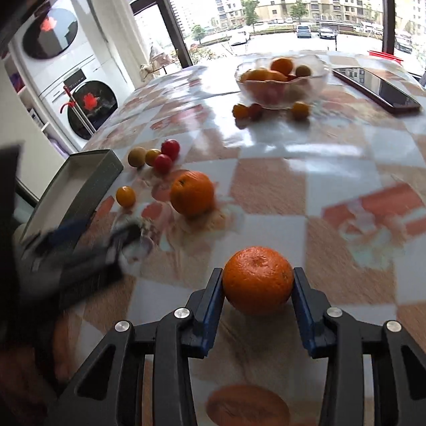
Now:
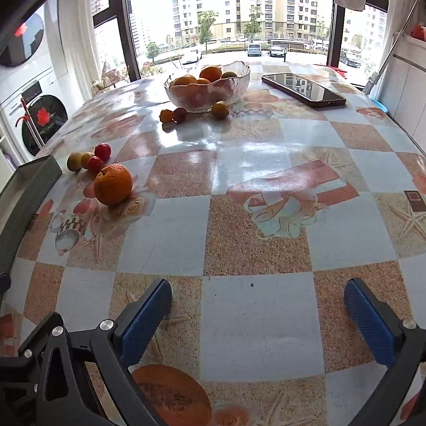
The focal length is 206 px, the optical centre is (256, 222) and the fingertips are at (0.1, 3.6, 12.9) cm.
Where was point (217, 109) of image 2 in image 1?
[298, 110]
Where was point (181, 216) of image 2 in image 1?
[275, 238]
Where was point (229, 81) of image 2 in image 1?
[309, 80]
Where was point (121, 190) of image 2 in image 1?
[203, 201]
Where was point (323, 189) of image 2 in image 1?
[410, 217]
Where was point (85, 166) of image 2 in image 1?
[151, 164]
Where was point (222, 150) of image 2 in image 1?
[311, 161]
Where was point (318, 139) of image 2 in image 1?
[403, 156]
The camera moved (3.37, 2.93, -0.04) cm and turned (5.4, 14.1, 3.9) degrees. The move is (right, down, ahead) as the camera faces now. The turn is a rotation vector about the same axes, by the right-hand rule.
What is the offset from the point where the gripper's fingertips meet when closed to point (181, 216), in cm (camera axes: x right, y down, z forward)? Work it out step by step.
Same point in image 1: (275, 238)
Lens distortion: too large to triangulate
Depth by eye ≈ 14.2 cm
Right of the camera ≈ -5.5 cm
Down from the camera ≈ -0.4 cm
Offset = (right, down, depth) - fingertips = (-5.5, -0.4, 14.2) - (0.1, 3.6, 12.9) = (-5.6, -4.0, 1.3) cm
Would closing now pinch that exact spot? no
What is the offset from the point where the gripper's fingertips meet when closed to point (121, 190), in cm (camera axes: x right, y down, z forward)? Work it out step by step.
Same point in image 1: (203, 201)
Lens distortion: too large to triangulate
Depth by eye ≈ 14.1 cm
Right of the camera ≈ -11.1 cm
Down from the camera ≈ -2.7 cm
Offset = (right, down, depth) - fingertips = (-11.1, -2.7, 14.1) - (0.1, 3.6, 12.9) = (-11.2, -6.3, 1.2) cm
Would closing now pinch that exact spot? no
